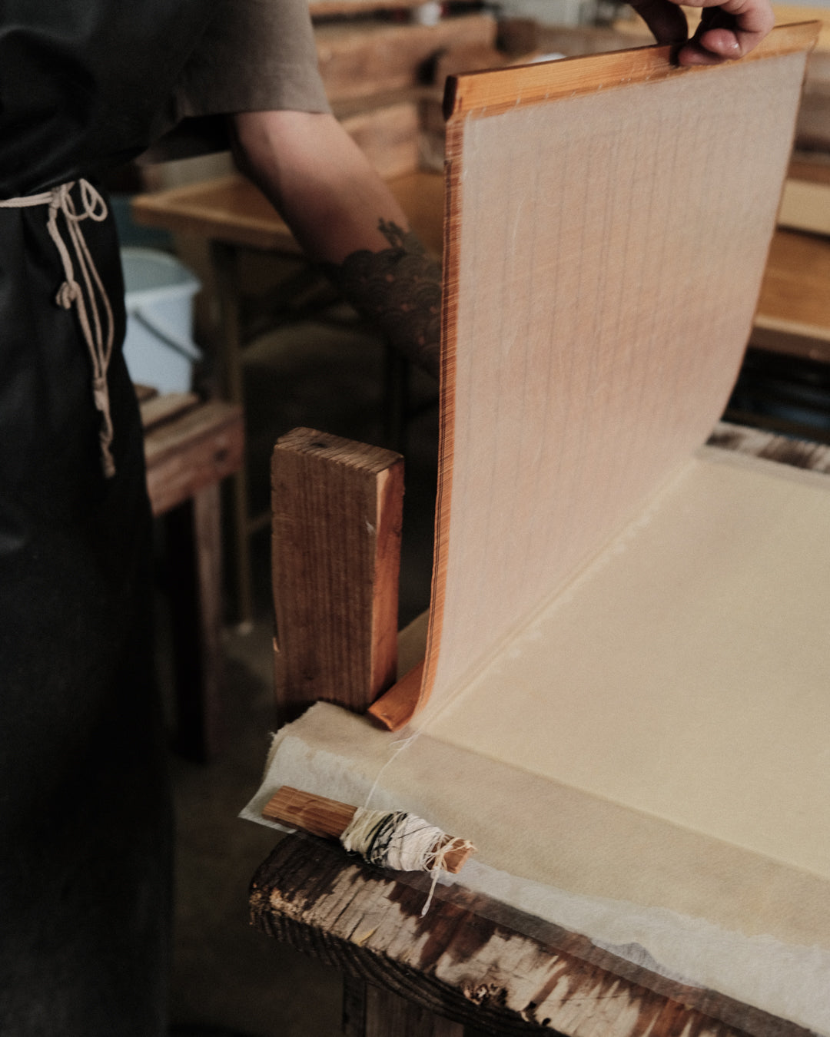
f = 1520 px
Physically, the wooden batten near <334, 569> is about 0.2 metres in length.
